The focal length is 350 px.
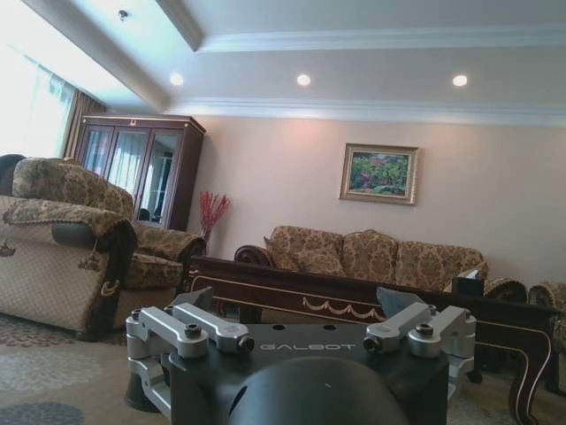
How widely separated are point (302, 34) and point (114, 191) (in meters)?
2.22

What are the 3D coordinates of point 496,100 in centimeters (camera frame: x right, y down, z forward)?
(230.9, -121.3, 362.9)

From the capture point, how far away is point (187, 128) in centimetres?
409.6

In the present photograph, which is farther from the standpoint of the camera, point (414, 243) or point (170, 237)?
point (414, 243)

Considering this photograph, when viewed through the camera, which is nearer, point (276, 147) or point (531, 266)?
point (531, 266)

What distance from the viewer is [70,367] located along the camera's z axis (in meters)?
1.40

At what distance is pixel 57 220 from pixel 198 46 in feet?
8.34

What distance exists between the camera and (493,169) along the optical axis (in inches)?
142.13

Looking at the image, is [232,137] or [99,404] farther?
[232,137]

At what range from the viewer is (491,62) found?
305.5cm

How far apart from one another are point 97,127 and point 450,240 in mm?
4447

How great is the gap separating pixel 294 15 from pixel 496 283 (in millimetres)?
2735

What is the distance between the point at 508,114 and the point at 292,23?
8.169 ft

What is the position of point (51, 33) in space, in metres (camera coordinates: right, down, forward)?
(-2.132, -1.710, 3.225)

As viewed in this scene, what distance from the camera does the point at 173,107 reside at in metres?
4.73

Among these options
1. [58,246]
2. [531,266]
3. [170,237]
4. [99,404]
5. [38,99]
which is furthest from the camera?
[38,99]

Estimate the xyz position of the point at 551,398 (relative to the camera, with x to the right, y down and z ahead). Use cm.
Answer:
(158.1, 106.6, 199.1)

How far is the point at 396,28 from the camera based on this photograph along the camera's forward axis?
2.99 metres

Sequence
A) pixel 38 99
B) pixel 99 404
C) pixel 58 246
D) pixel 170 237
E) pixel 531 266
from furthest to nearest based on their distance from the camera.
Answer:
pixel 38 99, pixel 531 266, pixel 170 237, pixel 58 246, pixel 99 404

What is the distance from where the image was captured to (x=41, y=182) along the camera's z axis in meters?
2.06

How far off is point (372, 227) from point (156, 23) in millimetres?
2967

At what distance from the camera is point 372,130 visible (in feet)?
13.13

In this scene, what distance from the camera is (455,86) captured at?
3.49 m
